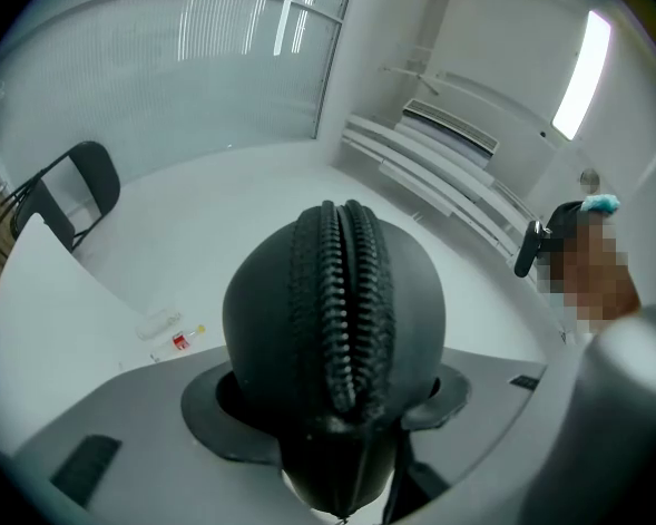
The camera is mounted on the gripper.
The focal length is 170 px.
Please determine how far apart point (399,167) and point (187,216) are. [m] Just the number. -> 1.760
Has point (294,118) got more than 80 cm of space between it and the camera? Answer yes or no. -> yes
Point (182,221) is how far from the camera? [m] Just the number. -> 0.834
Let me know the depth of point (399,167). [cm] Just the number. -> 138.4
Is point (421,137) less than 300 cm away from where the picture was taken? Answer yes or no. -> yes
